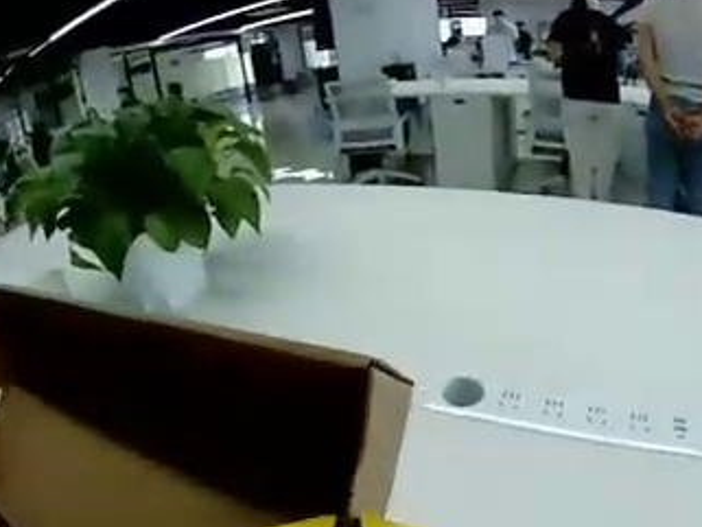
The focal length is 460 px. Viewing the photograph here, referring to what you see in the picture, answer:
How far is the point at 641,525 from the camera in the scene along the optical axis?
250mm

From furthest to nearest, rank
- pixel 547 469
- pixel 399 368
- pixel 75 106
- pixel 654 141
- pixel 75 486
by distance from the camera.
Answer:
pixel 75 106 → pixel 654 141 → pixel 399 368 → pixel 547 469 → pixel 75 486

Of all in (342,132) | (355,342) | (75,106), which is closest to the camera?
(355,342)

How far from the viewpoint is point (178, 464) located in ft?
0.584

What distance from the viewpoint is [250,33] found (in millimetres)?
5417

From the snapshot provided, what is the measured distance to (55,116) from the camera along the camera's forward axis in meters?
4.934

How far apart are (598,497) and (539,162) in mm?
2961

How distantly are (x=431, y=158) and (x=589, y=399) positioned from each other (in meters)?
3.112

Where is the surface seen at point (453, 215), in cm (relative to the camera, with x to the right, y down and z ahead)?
(18.6, -8.8, 82.6)

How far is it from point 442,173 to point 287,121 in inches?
106.92

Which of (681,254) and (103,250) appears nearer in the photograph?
(103,250)

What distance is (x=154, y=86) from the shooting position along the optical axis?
5300 mm

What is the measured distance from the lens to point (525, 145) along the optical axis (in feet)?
9.534

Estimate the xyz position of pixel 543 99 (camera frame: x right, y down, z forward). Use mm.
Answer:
(1174, -1024, 2556)

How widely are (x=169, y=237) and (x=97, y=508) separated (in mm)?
391

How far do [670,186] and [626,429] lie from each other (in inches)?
69.43

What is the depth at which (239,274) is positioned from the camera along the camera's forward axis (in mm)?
717

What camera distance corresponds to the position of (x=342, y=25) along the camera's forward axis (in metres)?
5.084

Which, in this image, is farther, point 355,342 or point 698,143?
point 698,143

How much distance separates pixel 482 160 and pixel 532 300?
2614 mm

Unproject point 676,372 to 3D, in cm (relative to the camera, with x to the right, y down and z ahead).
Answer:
(33.7, 10.5, 38.3)

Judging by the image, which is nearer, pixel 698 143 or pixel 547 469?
pixel 547 469

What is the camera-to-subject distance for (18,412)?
0.241 meters
